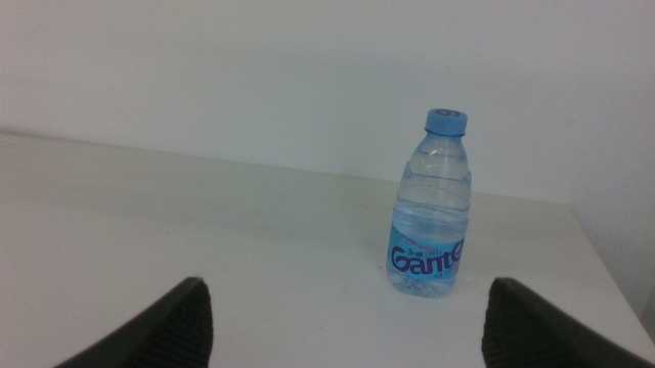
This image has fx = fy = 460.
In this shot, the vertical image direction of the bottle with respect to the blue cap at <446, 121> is down.
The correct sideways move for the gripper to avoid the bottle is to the left.
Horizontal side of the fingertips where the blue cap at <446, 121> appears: right
